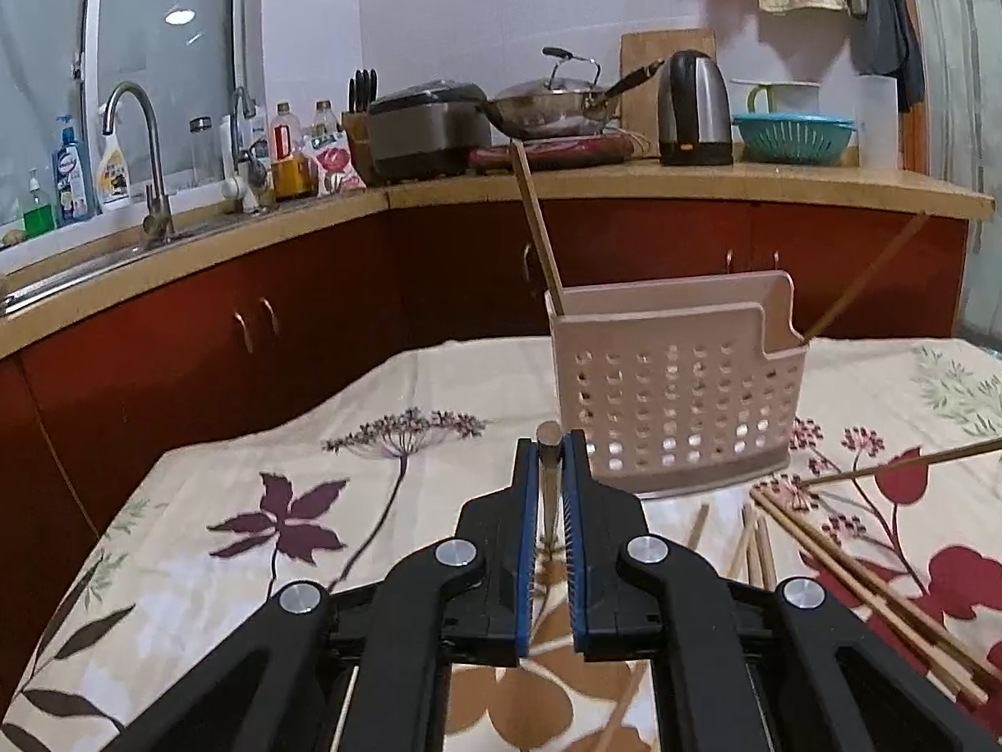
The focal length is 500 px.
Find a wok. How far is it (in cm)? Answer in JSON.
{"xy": [552, 103], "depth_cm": 98.8}
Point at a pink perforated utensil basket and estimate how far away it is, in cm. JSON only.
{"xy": [675, 400], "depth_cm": 32.4}
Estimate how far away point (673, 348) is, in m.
0.312
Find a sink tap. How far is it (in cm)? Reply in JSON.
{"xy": [157, 173], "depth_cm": 85.6}
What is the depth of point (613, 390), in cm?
32.1
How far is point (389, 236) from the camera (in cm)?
102.9
